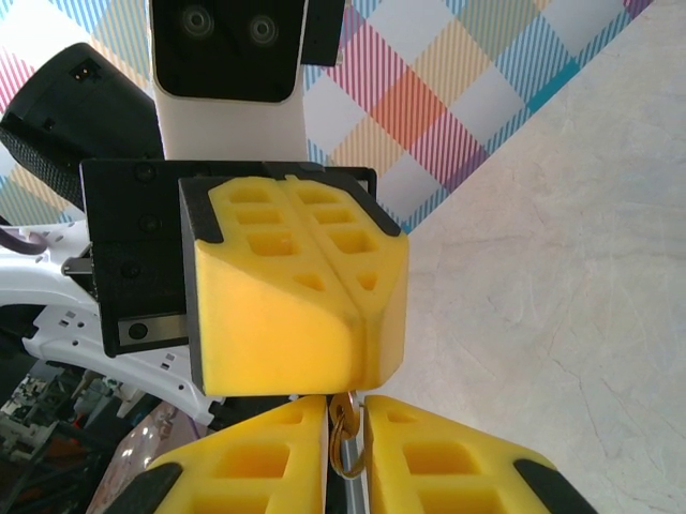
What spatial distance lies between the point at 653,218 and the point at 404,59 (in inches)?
15.73

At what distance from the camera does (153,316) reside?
5.61 inches

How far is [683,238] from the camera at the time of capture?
0.321 metres

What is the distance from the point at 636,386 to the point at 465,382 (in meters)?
0.146

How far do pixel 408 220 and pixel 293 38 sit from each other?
618 millimetres

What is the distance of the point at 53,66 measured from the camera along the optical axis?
17.3 centimetres

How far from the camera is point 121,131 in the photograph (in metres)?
0.186

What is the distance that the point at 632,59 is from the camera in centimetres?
49.4

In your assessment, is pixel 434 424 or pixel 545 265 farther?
pixel 545 265

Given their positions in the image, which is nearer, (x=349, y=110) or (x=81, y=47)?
(x=81, y=47)

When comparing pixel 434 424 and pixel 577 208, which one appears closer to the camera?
pixel 434 424

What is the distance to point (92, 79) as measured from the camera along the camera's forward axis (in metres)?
0.181

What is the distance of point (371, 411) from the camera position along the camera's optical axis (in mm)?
81

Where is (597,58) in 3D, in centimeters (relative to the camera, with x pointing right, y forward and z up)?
(34.2, 55.0, 26.4)

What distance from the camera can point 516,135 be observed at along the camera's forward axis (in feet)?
1.946

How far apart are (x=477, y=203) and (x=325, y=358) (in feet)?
1.756

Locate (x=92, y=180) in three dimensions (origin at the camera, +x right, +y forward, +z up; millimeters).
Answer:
(-70, 119, 22)
